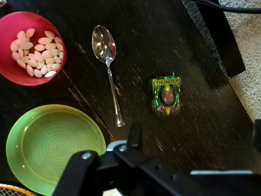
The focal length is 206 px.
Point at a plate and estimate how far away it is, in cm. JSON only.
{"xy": [55, 140], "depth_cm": 41.3}
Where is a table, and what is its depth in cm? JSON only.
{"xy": [209, 115], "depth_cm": 43.9}
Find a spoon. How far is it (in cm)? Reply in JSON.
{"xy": [113, 86], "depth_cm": 40.8}
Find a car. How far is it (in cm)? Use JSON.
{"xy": [167, 96], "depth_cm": 37.9}
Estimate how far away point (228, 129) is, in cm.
44.7
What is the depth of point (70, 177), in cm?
9.2
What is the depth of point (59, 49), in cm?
38.7
